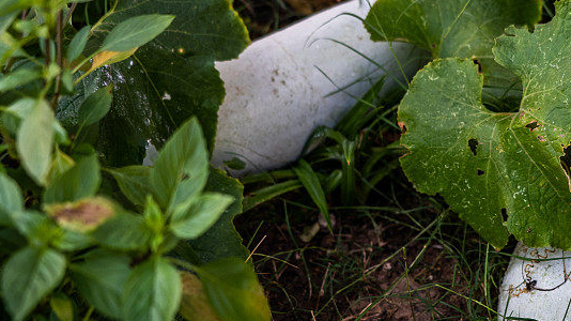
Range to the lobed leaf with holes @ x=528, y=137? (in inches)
roughly 47.0 in

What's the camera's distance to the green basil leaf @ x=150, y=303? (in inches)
roughly 33.1 in

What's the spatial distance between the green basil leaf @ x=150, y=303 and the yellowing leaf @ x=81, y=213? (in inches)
roughly 3.9 in

